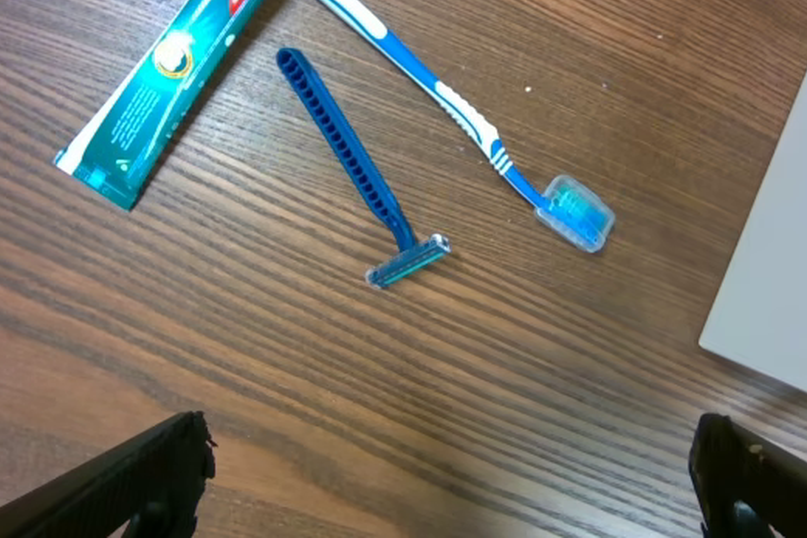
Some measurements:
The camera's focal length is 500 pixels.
<question>Placing cropped thumbnails of the blue razor at 418,253 and the toothpaste tube at 109,157 side by side in their original left-to-right order, which would be at the right end, the blue razor at 418,253 or the toothpaste tube at 109,157?</question>
<answer>the blue razor</answer>
<question>In a list sorted by decreasing x-coordinate, would an object exactly at the image centre come after or before the toothpaste tube at 109,157?</question>
<answer>before</answer>
<question>If the image is read out row by row starting from the top, is the blue razor at 418,253 reached after the toothpaste tube at 109,157?</question>
<answer>yes</answer>
